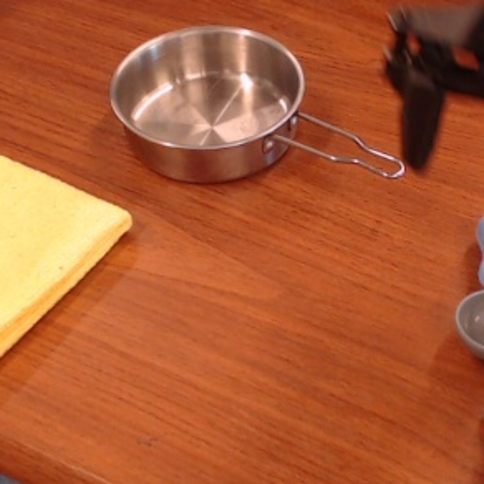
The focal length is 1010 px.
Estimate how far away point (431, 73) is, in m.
0.37
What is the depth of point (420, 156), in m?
0.40
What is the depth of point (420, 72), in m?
0.37
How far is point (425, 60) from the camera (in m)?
0.37
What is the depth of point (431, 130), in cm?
38.7
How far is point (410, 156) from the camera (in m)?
0.40
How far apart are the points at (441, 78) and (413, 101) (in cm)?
1.4
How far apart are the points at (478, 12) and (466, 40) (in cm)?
1.8
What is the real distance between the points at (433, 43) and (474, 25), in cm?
1.7
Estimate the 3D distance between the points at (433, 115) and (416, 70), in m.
0.02
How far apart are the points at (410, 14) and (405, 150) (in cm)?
5.8
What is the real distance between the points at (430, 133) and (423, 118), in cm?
0.8
